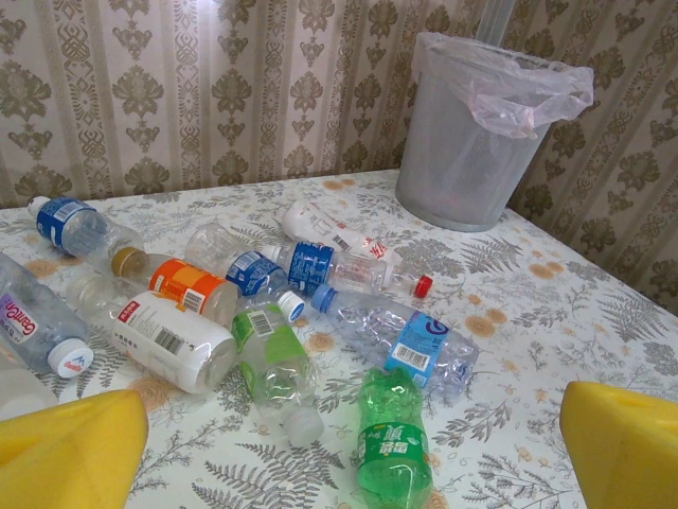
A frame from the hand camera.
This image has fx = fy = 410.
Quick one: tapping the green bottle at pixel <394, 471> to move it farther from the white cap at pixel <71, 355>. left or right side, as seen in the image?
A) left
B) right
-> A)
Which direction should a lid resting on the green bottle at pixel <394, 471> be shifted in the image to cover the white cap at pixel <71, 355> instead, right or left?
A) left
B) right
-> A)
